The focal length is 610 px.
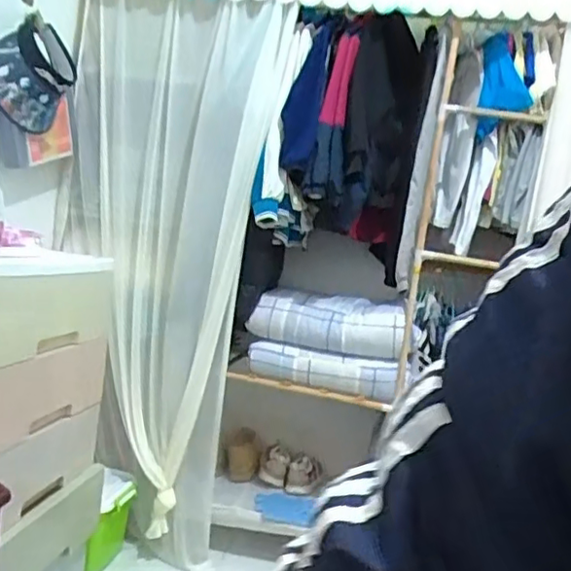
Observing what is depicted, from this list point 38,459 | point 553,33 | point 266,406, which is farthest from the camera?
point 266,406

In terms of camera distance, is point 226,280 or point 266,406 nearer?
point 226,280

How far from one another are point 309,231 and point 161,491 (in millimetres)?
788

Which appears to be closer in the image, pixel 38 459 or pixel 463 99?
pixel 38 459

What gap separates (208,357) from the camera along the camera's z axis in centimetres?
163.5

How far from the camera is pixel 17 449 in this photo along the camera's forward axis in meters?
1.115

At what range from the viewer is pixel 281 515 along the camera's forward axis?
5.276 ft

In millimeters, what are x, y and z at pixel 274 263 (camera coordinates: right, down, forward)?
(-30, -63, 1726)

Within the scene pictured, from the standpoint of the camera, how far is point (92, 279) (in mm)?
1261

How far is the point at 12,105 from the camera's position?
1.306m

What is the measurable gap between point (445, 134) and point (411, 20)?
0.338 m

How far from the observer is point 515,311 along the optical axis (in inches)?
9.02

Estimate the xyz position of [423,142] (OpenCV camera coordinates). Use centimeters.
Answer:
(34.6, -35.8, 154.2)

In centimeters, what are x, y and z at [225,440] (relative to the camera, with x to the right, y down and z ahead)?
(-17.9, 45.8, 181.2)

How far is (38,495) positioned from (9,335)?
1.071 ft

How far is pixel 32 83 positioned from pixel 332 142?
677mm

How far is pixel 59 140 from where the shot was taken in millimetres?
1466

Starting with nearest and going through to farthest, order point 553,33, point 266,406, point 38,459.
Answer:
point 38,459 < point 553,33 < point 266,406

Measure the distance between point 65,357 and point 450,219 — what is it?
103.4 cm

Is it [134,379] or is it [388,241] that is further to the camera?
[388,241]

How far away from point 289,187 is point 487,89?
550 mm

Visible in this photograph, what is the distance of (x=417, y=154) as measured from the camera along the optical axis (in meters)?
1.529

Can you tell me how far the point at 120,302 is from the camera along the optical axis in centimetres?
140.5
